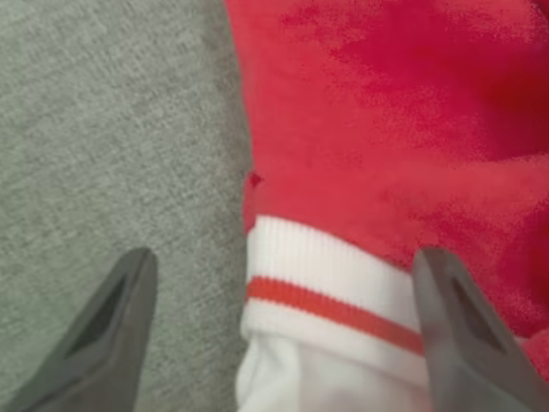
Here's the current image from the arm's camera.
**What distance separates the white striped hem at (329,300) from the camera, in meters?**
0.109 m

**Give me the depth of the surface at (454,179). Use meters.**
0.116 m

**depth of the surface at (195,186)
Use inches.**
5.1 in

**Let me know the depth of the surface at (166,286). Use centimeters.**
12.2 cm

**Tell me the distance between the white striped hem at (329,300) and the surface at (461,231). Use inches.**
1.1 in

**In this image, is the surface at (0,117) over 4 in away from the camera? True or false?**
true

